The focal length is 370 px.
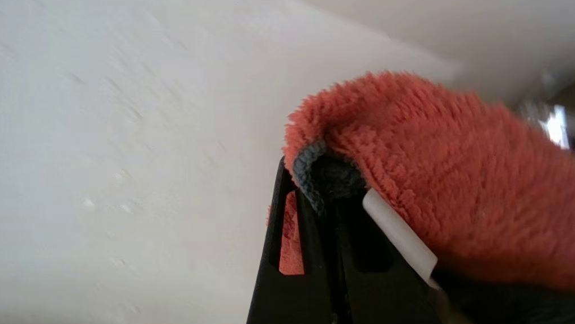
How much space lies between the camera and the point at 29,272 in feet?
0.647

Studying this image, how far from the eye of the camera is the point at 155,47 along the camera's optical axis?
0.169m

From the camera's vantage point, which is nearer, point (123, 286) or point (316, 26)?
point (316, 26)

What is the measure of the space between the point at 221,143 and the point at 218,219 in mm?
36

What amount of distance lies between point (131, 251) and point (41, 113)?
83 millimetres

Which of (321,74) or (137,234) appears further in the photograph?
(137,234)

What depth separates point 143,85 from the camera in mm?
173

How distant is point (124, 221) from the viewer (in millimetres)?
186

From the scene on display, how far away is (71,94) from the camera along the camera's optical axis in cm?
17.9

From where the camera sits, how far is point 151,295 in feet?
0.610

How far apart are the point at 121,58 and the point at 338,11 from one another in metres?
0.104

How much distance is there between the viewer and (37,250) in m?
0.197

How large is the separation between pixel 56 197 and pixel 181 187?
0.073m

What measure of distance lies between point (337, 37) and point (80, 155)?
13.9 cm

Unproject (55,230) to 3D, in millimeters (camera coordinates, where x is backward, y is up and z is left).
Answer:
(-195, -37, 125)

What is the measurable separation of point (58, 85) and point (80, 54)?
0.065 feet

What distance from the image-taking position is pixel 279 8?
0.146m

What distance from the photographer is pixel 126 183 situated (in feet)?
0.600

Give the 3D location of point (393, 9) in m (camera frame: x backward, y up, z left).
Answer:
(-0.132, 0.054, -0.038)

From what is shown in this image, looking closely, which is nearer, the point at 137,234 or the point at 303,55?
the point at 303,55

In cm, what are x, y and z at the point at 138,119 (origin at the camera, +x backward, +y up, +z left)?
(-17.7, 2.0, 7.2)
